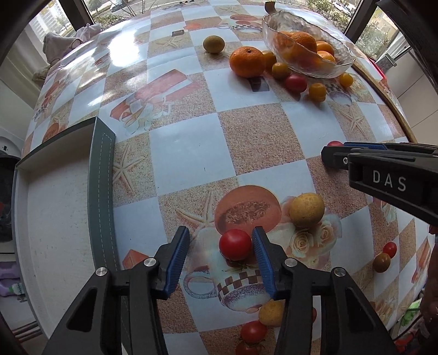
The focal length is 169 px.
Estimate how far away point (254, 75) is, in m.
0.15
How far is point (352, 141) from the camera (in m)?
0.14
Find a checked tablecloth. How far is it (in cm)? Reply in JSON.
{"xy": [189, 148], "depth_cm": 13.9}
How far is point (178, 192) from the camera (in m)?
0.13
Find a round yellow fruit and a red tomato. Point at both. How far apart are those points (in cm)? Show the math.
Round yellow fruit: pixel (307, 209), depth ≈ 10.8 cm
Red tomato: pixel (234, 243), depth ≈ 10.8 cm
Gap in the image plane ≈ 5.6 cm
Depth gap = 10.8 − 10.8 = 0.0 cm
Total distance = √(gap in the image plane² + depth gap²) = √(5.6² + 0.0²) = 5.6 cm
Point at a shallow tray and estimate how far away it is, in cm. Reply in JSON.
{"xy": [102, 191], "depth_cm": 11.5}
